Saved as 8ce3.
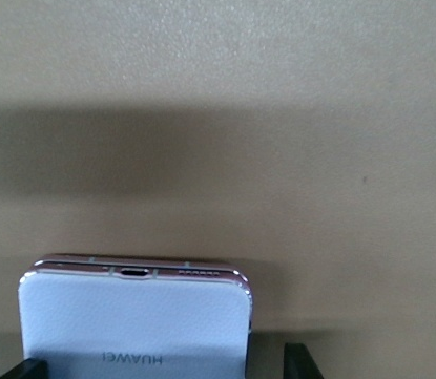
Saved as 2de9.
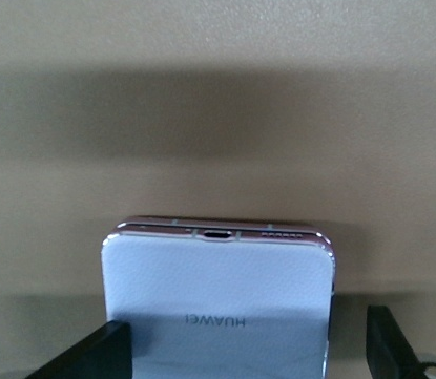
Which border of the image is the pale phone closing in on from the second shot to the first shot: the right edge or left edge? Left edge.
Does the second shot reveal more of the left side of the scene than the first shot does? Yes.
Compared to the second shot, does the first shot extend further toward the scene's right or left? Right.
